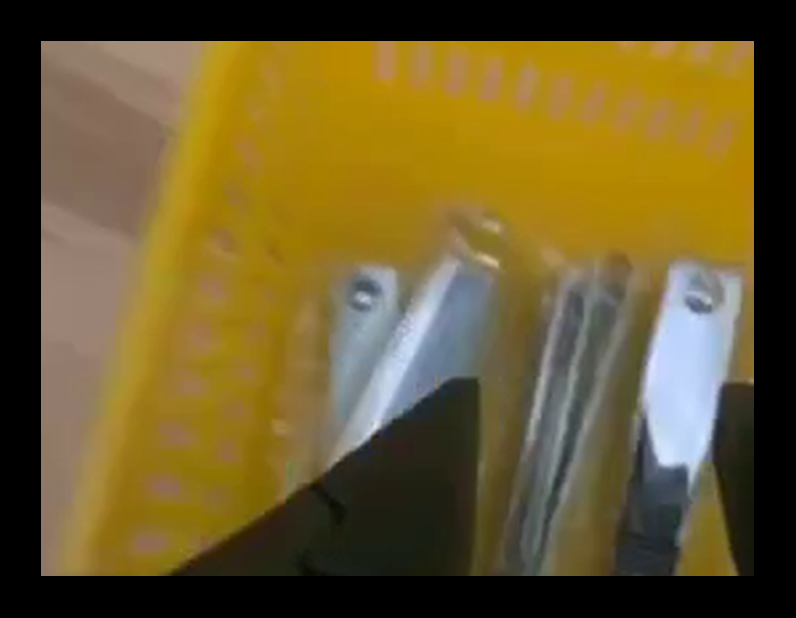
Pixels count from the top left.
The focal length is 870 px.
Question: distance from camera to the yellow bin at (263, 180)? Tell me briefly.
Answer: Approximately 144 millimetres.

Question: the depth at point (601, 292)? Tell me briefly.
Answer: Approximately 159 millimetres.

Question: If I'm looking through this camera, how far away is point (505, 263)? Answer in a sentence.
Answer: The camera is 172 millimetres from point (505, 263).

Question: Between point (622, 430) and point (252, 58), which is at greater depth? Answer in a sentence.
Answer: It's point (622, 430).

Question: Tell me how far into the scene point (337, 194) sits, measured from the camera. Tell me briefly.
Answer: Approximately 171 millimetres.

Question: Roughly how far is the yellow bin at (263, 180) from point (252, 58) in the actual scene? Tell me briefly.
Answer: Approximately 22 millimetres.

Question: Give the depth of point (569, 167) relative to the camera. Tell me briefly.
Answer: Roughly 175 millimetres.

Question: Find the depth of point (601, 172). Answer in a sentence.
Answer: That's 175 millimetres.

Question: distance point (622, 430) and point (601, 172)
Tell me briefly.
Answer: Looks like 54 millimetres.

